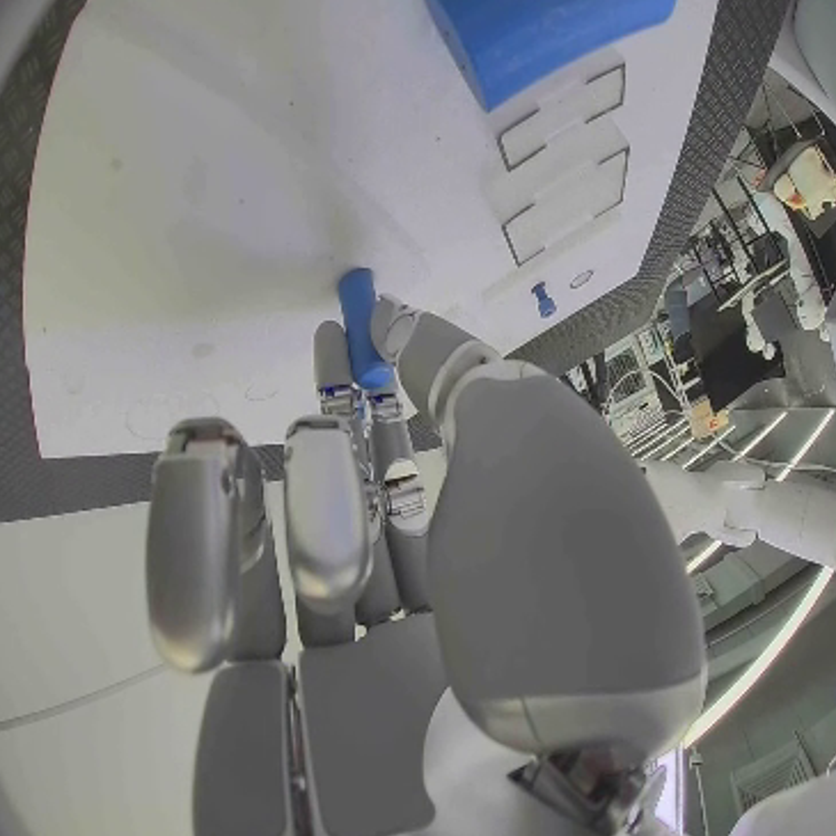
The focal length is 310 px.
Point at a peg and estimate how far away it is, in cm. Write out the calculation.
Location: (358, 326)
Edges: (351, 272), (377, 392)
Apparent size = sqrt((377 - 351)^2 + (392 - 272)^2) = 123 px
True size: about 4.9 cm
Distance = focal length * true size / apparent size = 310 * 4.9 / 123 = 12.3 cm
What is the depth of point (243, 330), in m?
0.132
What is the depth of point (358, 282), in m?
0.130
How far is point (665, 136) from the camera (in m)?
0.123
